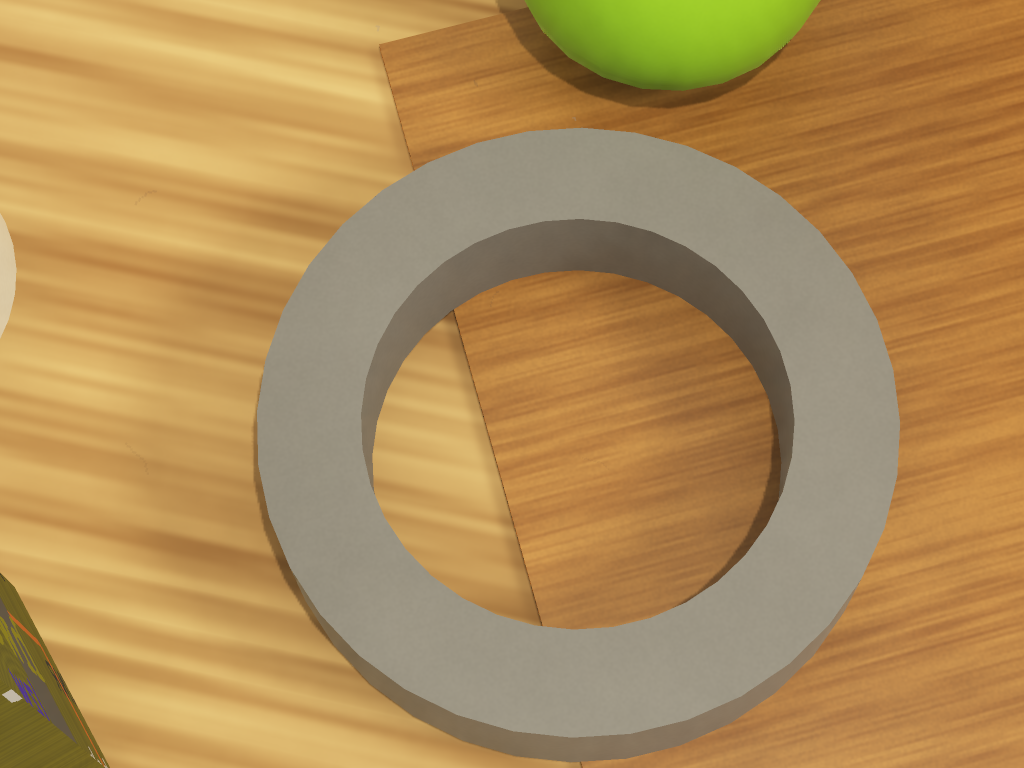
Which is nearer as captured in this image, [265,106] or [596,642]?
[596,642]

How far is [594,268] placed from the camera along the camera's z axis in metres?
0.41

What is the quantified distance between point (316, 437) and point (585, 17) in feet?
0.29

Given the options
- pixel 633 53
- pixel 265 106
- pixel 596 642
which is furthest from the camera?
pixel 265 106

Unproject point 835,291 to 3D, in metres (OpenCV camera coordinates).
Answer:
(0.058, -0.017, 0.381)

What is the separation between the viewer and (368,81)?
1.401 ft

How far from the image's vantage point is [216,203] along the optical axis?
0.42 m

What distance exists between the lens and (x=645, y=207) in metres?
0.39

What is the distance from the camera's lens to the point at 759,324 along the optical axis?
38.4 cm

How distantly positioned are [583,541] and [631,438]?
22 millimetres

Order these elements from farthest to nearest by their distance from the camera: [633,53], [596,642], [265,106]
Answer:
[265,106]
[633,53]
[596,642]

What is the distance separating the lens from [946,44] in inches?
16.70

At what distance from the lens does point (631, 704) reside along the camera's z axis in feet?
1.17

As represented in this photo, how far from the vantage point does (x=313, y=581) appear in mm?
365

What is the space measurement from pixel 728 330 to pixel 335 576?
0.09 meters

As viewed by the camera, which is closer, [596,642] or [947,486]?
[596,642]

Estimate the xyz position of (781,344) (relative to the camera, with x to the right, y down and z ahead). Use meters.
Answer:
(0.048, -0.007, 0.378)

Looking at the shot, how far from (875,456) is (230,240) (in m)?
0.13

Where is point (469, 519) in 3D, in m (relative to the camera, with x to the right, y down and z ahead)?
(-0.008, 0.025, 0.396)

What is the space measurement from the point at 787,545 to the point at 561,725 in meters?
0.05

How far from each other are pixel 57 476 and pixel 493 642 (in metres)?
0.10

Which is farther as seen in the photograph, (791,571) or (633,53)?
(633,53)

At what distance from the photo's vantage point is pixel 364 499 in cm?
37.0
